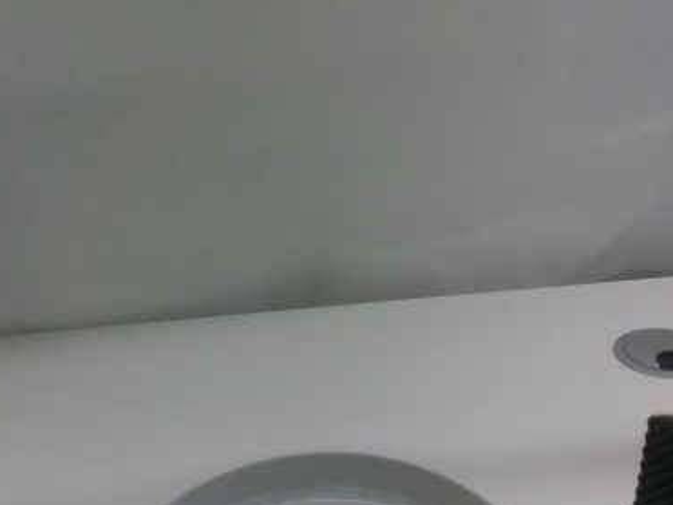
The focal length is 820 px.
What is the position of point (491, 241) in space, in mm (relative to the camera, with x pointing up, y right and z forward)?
(8, 116, 632)

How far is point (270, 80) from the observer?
55.8 cm

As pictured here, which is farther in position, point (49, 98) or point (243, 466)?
point (49, 98)

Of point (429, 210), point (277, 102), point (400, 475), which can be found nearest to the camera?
point (400, 475)

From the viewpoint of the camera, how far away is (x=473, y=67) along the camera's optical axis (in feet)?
1.890

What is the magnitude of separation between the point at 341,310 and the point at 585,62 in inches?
9.53

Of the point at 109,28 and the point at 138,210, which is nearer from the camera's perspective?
the point at 109,28

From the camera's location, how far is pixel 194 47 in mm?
543

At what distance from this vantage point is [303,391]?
0.500m

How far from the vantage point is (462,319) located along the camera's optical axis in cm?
57.7

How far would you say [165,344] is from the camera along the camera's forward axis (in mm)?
566

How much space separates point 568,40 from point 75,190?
1.175 feet

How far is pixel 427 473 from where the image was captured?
1.258 ft

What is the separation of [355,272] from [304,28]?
0.608ft

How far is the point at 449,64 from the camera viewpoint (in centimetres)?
57.3

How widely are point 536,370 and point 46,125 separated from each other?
35.9cm

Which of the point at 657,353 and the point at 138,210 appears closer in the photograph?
the point at 657,353

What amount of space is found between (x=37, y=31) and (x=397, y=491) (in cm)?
36.7

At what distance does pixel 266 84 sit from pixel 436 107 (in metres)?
0.121

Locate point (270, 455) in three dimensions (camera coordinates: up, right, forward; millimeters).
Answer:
(-110, -36, 440)

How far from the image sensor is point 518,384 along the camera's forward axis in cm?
49.5

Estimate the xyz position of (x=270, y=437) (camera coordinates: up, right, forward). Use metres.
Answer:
(-0.104, -0.037, 0.457)

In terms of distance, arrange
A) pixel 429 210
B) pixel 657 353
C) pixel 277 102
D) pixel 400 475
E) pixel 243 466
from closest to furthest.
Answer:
pixel 400 475, pixel 243 466, pixel 657 353, pixel 277 102, pixel 429 210
